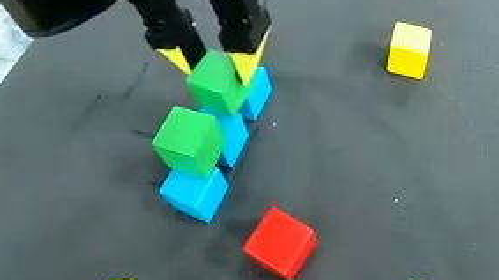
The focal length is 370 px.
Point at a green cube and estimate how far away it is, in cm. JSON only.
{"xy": [189, 136], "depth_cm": 21.5}
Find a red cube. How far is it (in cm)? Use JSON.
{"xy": [279, 242], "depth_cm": 20.6}
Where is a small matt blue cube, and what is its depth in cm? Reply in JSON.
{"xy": [198, 196], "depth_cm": 22.6}
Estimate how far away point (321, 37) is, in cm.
31.5
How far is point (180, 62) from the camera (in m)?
0.236
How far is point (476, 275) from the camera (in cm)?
19.9
